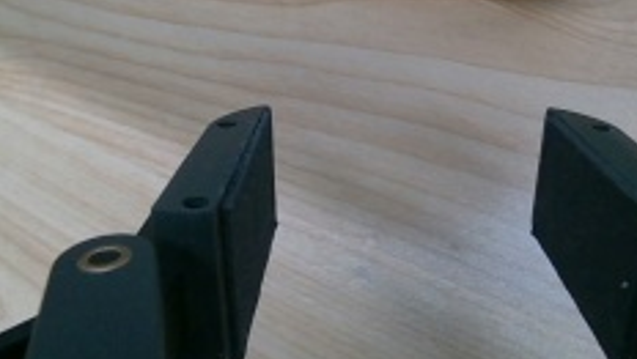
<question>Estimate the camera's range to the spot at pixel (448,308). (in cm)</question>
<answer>~14.0cm.</answer>
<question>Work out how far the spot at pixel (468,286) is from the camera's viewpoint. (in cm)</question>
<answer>~14.1cm.</answer>
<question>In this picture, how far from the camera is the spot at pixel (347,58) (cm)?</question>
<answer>~16.9cm.</answer>
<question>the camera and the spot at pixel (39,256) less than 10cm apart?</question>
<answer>No.</answer>
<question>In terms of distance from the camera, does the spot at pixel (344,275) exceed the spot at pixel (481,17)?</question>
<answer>No.</answer>
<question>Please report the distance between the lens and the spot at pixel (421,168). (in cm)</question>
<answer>~15.4cm.</answer>
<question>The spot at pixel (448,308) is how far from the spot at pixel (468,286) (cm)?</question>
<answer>~0.7cm.</answer>
